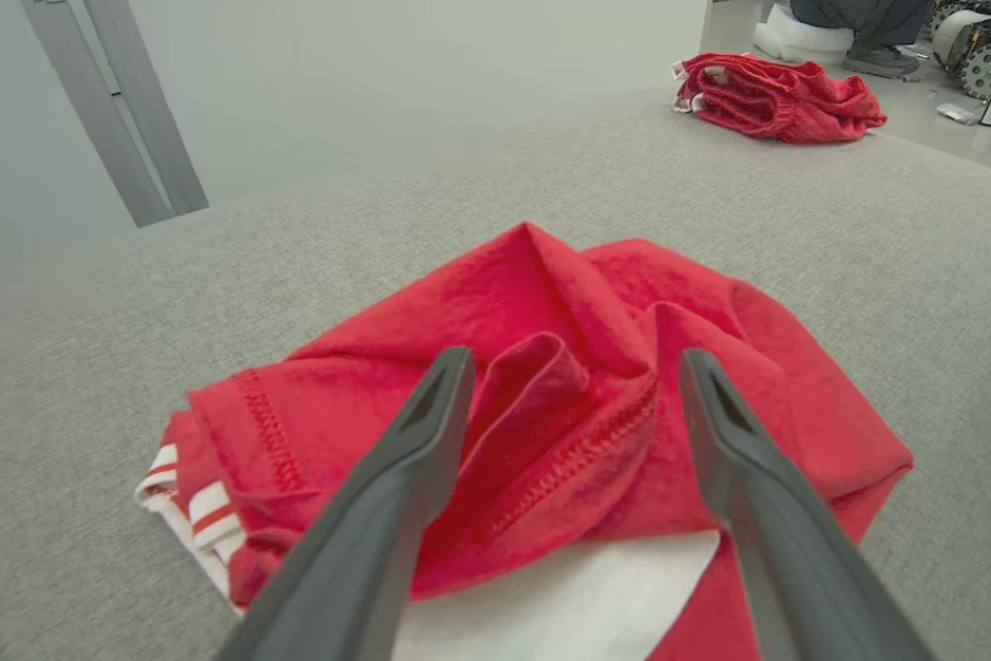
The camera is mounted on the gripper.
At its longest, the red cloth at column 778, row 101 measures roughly 18.6 cm.
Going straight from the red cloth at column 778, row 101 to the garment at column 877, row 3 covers 203.8 cm.
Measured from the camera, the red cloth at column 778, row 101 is 41.1 cm away.
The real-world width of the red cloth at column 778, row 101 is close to 5.8 cm.
